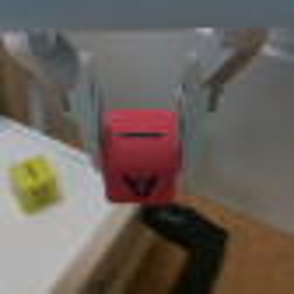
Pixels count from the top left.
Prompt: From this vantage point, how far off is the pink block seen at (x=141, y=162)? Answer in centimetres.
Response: 18.2 cm

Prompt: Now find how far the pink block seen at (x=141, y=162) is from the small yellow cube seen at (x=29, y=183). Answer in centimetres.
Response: 19.3 cm

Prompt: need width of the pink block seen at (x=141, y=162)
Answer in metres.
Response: 0.037 m

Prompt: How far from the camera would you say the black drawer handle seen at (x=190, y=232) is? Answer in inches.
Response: 12.5 in

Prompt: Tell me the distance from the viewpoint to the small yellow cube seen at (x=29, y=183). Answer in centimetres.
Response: 34.1 cm

